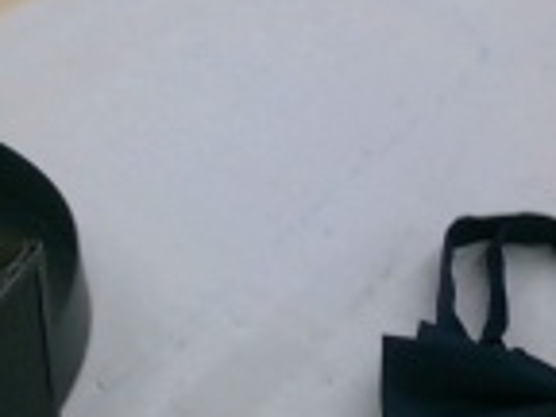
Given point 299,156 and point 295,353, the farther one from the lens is point 299,156.
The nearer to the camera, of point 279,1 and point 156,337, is point 156,337.
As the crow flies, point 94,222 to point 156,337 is 6.1 cm.
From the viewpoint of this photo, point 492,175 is 33.5 cm away.
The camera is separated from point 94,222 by 31.3 cm.
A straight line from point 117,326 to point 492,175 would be 15.9 cm long.
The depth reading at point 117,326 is 27.7 cm.
